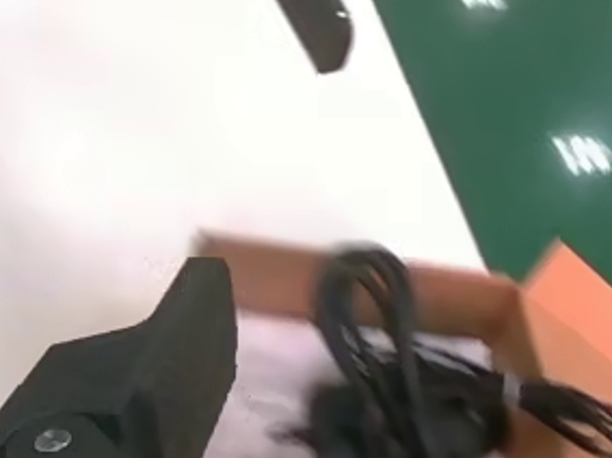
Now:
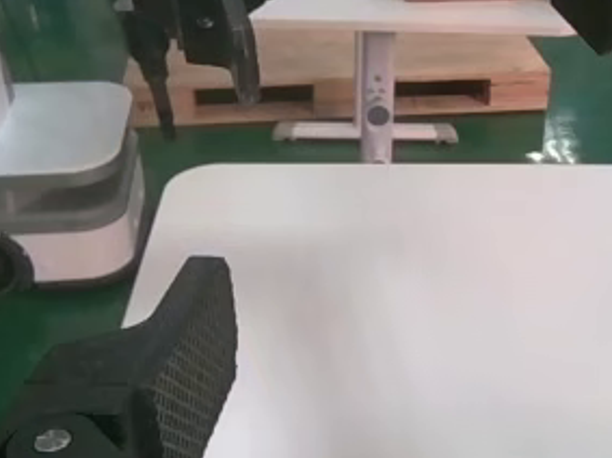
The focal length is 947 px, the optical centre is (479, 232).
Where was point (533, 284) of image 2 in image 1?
[38, 43]
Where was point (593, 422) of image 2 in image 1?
[60, 203]
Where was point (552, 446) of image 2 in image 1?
out of view
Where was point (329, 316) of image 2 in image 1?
out of view
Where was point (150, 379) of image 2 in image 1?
on the gripper
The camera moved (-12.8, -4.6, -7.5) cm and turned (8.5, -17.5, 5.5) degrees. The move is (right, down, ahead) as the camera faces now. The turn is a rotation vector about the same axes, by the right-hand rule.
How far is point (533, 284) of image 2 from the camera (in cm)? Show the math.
Same point in image 1: (38, 43)
Lens distortion: small
With the camera's turn undone = (38, 43) rotated by (-8.5, 17.5, -5.5) degrees = (351, 222)
Parallax in x = 351 − 533 = -182 px
Pixels from centre = 351 − 479 = -128 px
Depth = (focal length × move right − pixels from centre × move ahead) / parallax = (947 × (-12.8) − (-128) × (-7.5)) / (-182) = (-12121.6 − 960) / (-182) = -13081.6 / (-182) = 71.9 cm
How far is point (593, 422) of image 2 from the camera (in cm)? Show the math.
Same point in image 1: (60, 203)
Lens distortion: small
With the camera's turn undone = (60, 203) rotated by (-8.5, 17.5, -5.5) degrees = (377, 366)
Parallax in x = 377 − 593 = -216 px
Pixels from centre = 377 − 479 = -102 px
Depth = (focal length × move right − pixels from centre × move ahead) / parallax = (947 × (-12.8) − (-102) × (-7.5)) / (-216) = (-12121.6 − 765) / (-216) = -12886.6 / (-216) = 59.7 cm
